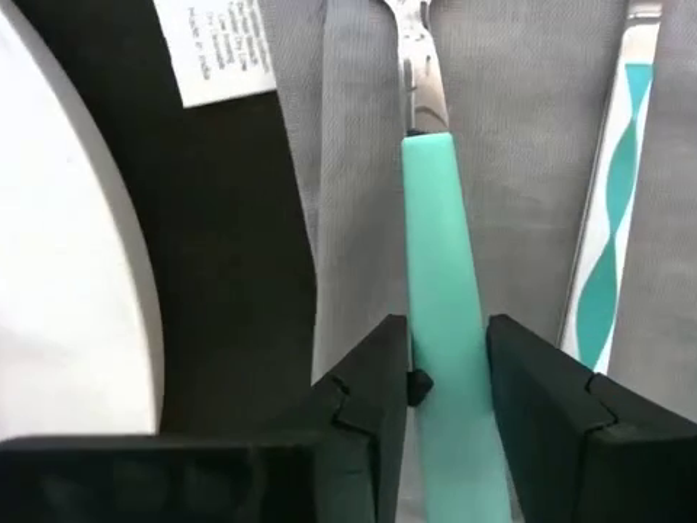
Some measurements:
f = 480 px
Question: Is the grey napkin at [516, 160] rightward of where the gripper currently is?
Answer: yes

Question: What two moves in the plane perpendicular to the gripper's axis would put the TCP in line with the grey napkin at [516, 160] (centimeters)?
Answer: 1.3cm right, 3.9cm up

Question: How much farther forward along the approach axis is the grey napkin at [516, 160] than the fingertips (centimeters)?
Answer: about 1.4cm

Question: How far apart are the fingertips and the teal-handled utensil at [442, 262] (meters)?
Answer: about 0.020m

